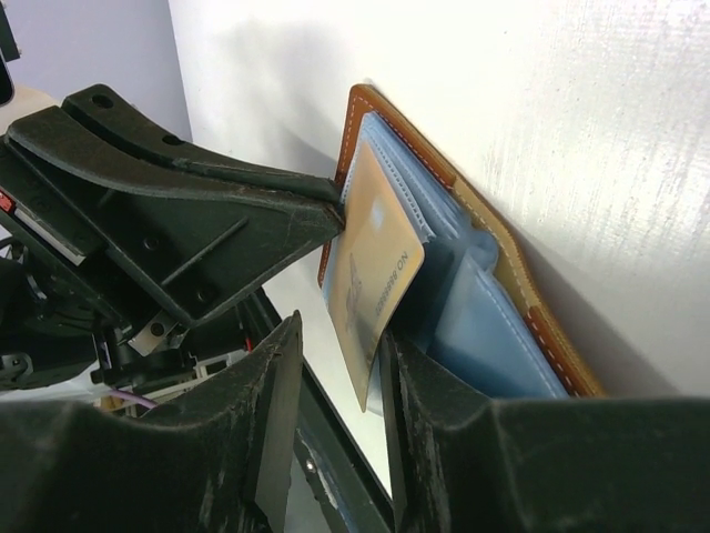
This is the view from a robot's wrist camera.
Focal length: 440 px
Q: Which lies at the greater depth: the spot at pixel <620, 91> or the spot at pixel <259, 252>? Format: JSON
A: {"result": "spot at pixel <259, 252>"}
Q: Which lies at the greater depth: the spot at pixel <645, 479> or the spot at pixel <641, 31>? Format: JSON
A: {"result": "spot at pixel <641, 31>"}
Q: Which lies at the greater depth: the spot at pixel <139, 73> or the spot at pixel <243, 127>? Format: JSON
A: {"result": "spot at pixel <139, 73>"}
